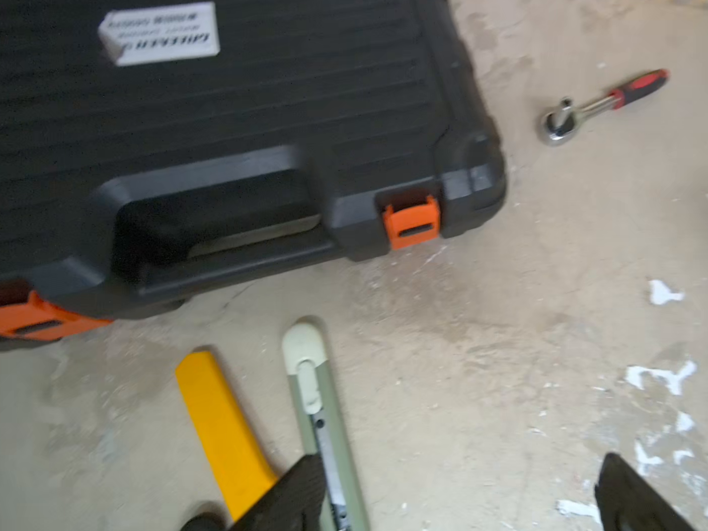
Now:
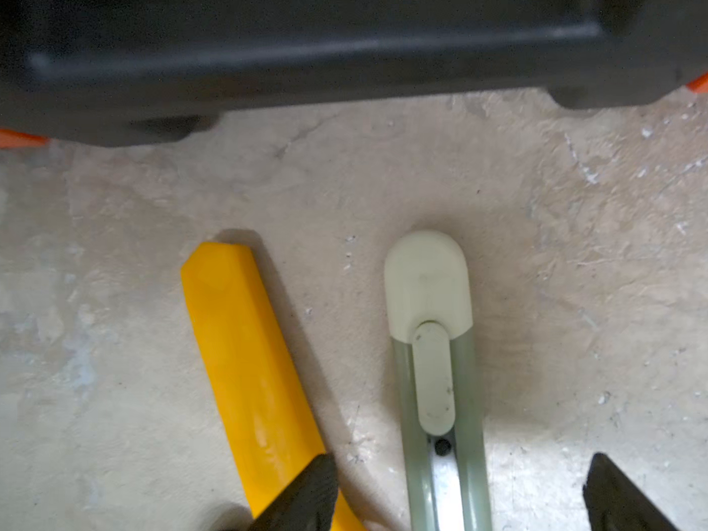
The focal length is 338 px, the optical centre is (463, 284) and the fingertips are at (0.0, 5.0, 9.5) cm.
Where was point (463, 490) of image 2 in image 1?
[332, 442]
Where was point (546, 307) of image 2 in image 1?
[364, 345]
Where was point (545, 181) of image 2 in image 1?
[355, 291]
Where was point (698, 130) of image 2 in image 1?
[415, 258]
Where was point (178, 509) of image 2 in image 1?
[168, 516]
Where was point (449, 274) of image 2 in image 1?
[312, 338]
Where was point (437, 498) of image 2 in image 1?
[319, 449]
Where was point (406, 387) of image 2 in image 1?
[296, 396]
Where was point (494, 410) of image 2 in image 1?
[347, 402]
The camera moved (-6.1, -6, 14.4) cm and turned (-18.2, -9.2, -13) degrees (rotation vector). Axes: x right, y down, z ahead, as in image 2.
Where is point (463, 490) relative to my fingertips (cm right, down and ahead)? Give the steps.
Match in image 1: (332, 442)
Lens distortion: small
With the camera's turn undone = (332, 442) rotated by (18.2, 9.2, 13) degrees = (382, 298)
Parallax in y = 298 - 490 = -192 px
Pixels from centre = 298 - 284 = 14 px
Depth = (focal length * move down - pixels from centre * move ahead) / parallax = (338 * (-6) - 14 * 14.4) / (-192) = (-2028 - 201.6) / (-192) = -2229.6 / (-192) = 11.6 cm
Right of the camera ≈ 0.0 cm
Down from the camera ≈ 6.6 cm
Offset = (right, down, depth) - fingertips = (0.0, 6.6, 11.6) - (0.0, 5.0, 9.5) = (0.0, 1.6, 2.1) cm
Would closing now pinch that exact spot? no
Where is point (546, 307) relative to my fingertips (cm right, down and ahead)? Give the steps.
Match in image 1: (364, 345)
Lens distortion: small
With the camera's turn undone = (364, 345) rotated by (18.2, 9.2, 13) degrees = (422, 220)
Parallax in x = 422 - 546 = -124 px
Pixels from centre = 422 - 463 = -41 px
Depth = (focal length * move right - pixels from centre * move ahead) / parallax = (338 * (-6.1) - (-41) * 14.4) / (-124) = (-2061.8 - (-590.4)) / (-124) = -1471.4 / (-124) = 11.9 cm
Right of the camera = (x - centre x) * depth / focal length = (546 - 463) * 11.9 / 338 = 2.9 cm
Down from the camera = (y - centre y) * depth / focal length = (307 - 284) * 11.9 / 338 = 0.8 cm
Offset = (right, down, depth) - fingertips = (2.9, 0.8, 11.9) - (0.0, 5.0, 9.5) = (2.9, -4.2, 2.4) cm
Would closing now pinch that exact spot? no
